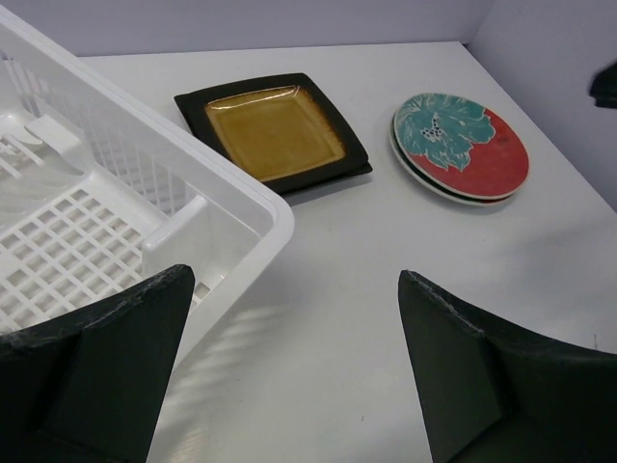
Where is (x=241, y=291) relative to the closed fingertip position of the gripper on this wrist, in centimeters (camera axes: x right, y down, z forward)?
(-3.9, 2.1, 10.3)

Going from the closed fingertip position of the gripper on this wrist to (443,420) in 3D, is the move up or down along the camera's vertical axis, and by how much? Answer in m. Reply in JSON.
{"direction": "down", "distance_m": 0.032}

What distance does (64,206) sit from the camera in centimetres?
40.6

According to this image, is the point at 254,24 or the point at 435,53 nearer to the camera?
the point at 254,24

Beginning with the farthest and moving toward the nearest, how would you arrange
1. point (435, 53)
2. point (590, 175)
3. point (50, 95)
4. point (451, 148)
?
1. point (435, 53)
2. point (590, 175)
3. point (451, 148)
4. point (50, 95)

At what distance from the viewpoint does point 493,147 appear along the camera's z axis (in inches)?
23.23

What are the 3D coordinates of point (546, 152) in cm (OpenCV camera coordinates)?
(41.8, -14.5, 66.0)

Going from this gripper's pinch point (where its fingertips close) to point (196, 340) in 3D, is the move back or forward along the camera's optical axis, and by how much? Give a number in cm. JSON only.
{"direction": "forward", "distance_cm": 8.1}

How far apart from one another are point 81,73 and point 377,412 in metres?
0.42

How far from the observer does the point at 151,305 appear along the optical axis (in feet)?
0.37

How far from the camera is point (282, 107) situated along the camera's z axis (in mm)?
544

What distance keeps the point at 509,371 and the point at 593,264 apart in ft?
1.97

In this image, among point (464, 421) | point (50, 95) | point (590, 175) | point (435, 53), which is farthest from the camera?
point (435, 53)

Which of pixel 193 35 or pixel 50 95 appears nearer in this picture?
pixel 50 95

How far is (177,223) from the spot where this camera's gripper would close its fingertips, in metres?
0.20

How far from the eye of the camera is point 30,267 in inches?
14.37

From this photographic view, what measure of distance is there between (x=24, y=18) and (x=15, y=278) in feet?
1.19

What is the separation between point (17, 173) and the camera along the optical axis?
1.349 feet

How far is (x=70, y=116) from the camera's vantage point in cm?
38.3

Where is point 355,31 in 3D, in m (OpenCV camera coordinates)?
(0.087, -0.378, 0.698)

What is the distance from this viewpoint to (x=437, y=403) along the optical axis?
0.341 ft

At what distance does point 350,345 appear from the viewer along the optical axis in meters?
0.40

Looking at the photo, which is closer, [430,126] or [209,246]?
[209,246]

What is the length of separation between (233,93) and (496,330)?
51.4cm

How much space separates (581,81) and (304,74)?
19.26 inches

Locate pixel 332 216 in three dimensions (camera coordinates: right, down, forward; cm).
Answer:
(3.0, -2.4, 48.5)

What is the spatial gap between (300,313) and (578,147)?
0.62m
